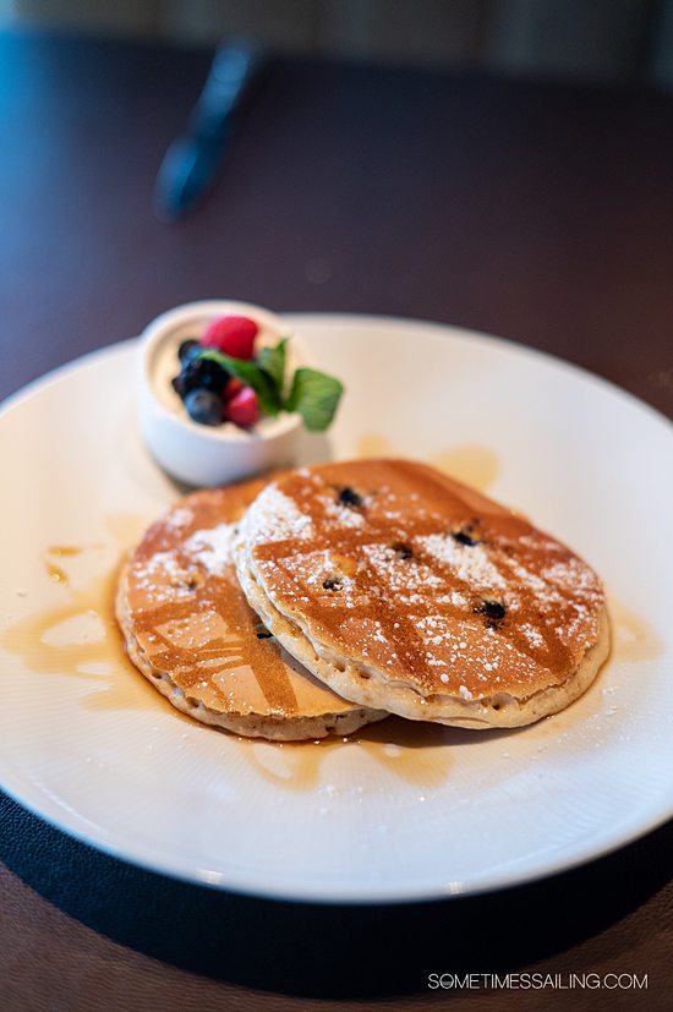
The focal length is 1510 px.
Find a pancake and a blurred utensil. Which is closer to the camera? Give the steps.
Pancake: pixel (422, 592), depth ≈ 44.0 cm
Blurred utensil: pixel (207, 131), depth ≈ 73.6 cm
Compare the depths: 44.0 < 73.6
Closer: pancake
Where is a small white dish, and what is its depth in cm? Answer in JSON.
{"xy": [190, 436], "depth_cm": 50.3}
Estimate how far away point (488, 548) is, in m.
0.462
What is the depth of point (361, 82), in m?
0.812
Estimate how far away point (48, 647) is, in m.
0.435
